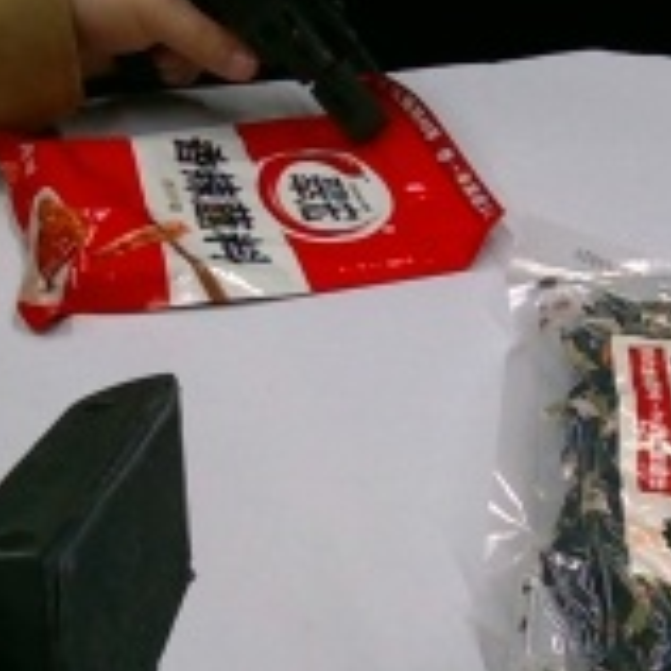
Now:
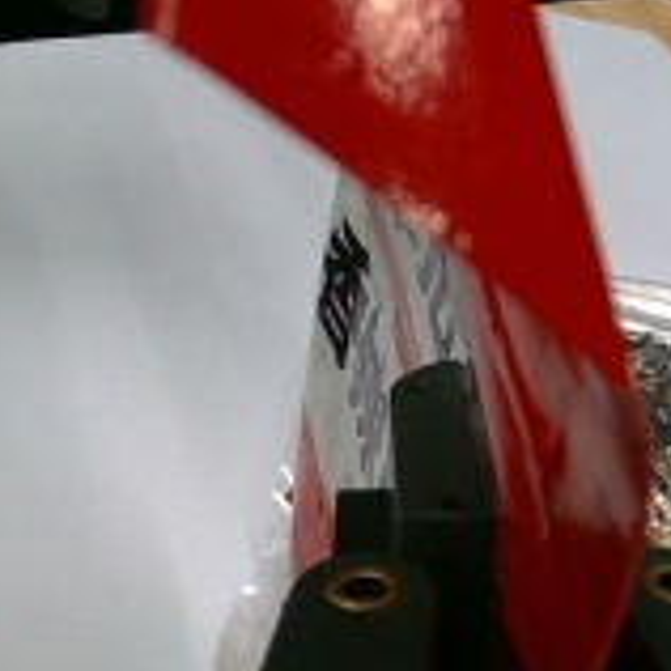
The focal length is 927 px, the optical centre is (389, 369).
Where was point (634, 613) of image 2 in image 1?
on the gripper
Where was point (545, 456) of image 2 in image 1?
on the gripper
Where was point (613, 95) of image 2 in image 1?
out of view
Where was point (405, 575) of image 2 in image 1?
on the gripper
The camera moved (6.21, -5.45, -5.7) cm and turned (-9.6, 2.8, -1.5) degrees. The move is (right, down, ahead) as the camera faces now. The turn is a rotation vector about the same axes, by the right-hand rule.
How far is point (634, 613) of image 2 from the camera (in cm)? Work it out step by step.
In image 1: it moves with the camera, so can't triangulate
Depth by eye ≈ 6.9 cm
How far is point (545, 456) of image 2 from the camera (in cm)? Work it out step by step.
In image 1: it moves with the camera, so can't triangulate
Depth by eye ≈ 7.1 cm
